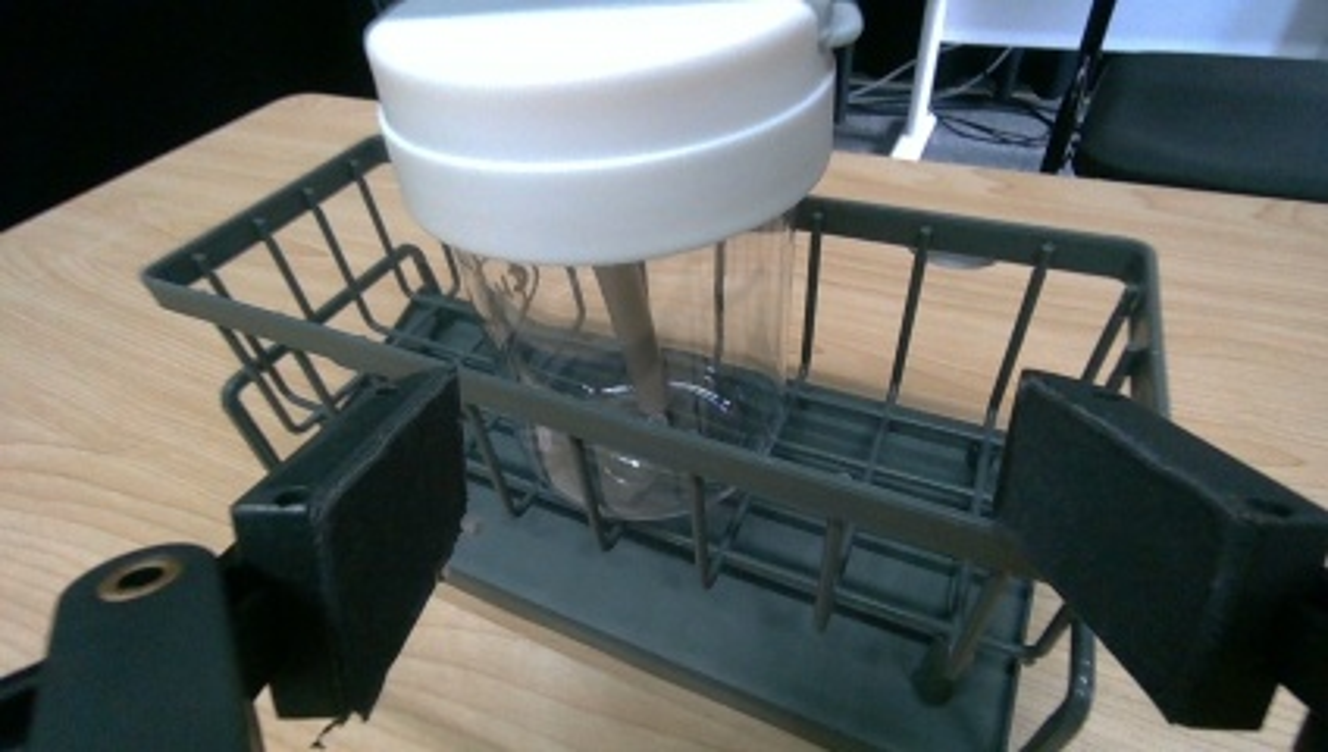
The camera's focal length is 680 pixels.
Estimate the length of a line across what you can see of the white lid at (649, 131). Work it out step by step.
Physical size ≈ 7.4 cm
Opposite edges: (386, 131), (831, 131)
Size in the image = 831 − 386 = 445 px
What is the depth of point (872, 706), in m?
0.17
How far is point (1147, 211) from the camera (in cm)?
34.6
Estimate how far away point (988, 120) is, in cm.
179.1
